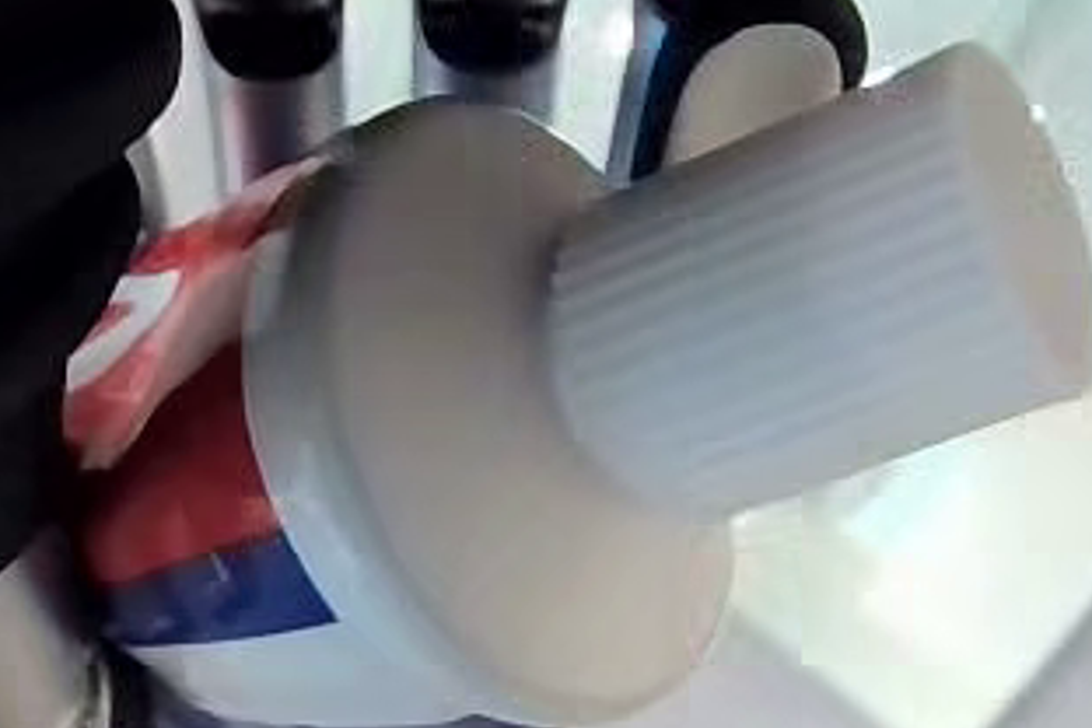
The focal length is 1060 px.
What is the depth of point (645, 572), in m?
0.093
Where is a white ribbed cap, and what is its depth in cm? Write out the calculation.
Location: (852, 288)
Edge pixels: (557, 383), (1072, 200)
Apparent size = √((1072 - 557)² + (383 - 200)²) = 547 px
Real size ≈ 4.1 cm
Depth = focal length × real size / apparent size = 1060 × 4.1 / 547 = 7.9 cm
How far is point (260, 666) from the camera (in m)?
0.091
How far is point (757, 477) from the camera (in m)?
0.087
